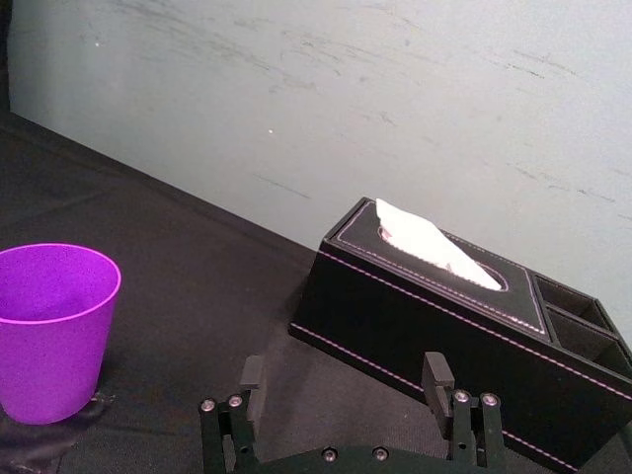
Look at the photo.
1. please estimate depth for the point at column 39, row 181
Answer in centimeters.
approximately 40.6 centimeters
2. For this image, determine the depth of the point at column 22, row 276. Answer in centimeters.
approximately 20.7 centimeters
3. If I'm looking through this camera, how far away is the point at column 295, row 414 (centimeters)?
approximately 26.2 centimeters
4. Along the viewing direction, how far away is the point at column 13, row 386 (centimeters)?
approximately 18.3 centimeters
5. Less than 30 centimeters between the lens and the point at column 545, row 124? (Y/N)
N
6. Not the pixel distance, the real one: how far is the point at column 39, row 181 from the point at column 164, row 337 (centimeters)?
approximately 25.7 centimeters
